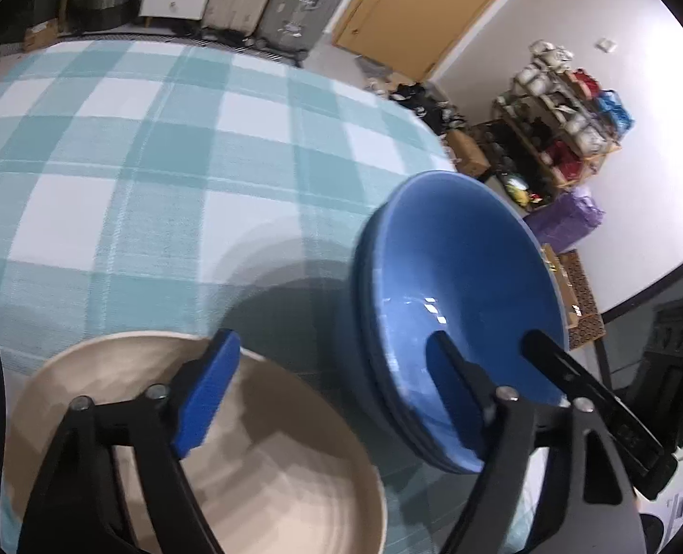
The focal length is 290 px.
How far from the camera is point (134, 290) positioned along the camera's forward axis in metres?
0.144

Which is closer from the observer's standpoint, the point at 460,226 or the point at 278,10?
the point at 460,226

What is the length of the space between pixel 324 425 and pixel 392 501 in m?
0.094

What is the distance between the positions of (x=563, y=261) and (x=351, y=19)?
8.041 feet

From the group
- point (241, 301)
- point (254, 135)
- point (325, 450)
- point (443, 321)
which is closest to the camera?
point (325, 450)

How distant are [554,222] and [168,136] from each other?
160.9 cm

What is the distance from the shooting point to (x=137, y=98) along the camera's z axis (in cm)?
19.5

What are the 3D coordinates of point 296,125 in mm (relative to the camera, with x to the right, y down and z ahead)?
(-48, -163, 282)

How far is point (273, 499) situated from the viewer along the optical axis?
123mm

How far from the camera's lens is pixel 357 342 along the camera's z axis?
113 mm

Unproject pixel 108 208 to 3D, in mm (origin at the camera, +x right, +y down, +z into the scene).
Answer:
(-161, -44, 151)

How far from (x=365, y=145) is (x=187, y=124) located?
0.205 metres

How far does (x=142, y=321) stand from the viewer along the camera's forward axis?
0.140 m

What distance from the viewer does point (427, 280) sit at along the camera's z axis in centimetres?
19.8

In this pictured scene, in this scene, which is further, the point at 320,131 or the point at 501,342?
the point at 320,131

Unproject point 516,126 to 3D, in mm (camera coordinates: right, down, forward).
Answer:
(1119, -914, 1412)

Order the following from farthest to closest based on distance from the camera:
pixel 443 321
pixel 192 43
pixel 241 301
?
pixel 192 43 → pixel 443 321 → pixel 241 301

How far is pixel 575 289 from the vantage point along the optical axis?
1.300 metres

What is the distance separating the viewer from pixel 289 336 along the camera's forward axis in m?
0.185

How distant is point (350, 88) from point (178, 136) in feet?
0.989

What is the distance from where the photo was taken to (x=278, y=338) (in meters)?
0.180

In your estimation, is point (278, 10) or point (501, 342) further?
point (278, 10)

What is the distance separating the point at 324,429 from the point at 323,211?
0.172 m
